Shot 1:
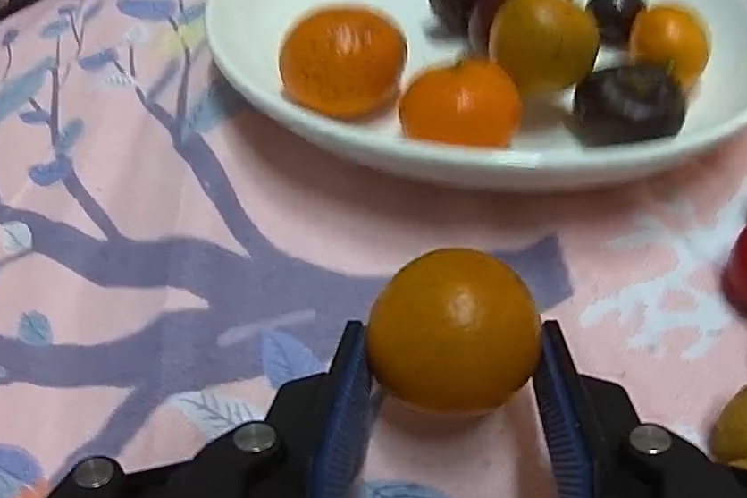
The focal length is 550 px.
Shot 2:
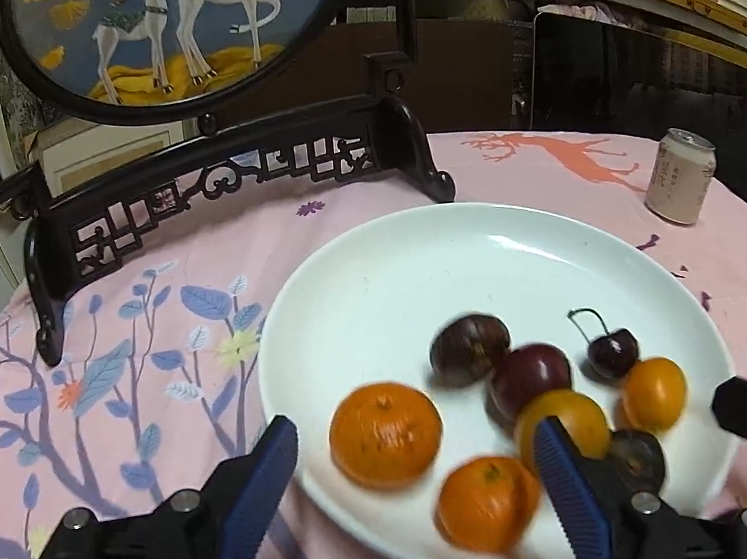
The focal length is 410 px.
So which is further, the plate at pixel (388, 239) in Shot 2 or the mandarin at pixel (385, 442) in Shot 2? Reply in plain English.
Of the plate at pixel (388, 239) in Shot 2 and the mandarin at pixel (385, 442) in Shot 2, the camera is farther from the plate.
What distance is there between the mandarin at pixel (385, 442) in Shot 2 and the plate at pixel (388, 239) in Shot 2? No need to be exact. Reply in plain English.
Measured in 3D, the distance from the mandarin at pixel (385, 442) in Shot 2 to the plate at pixel (388, 239) in Shot 2 is 6 inches.
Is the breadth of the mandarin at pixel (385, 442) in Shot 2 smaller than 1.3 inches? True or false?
False.
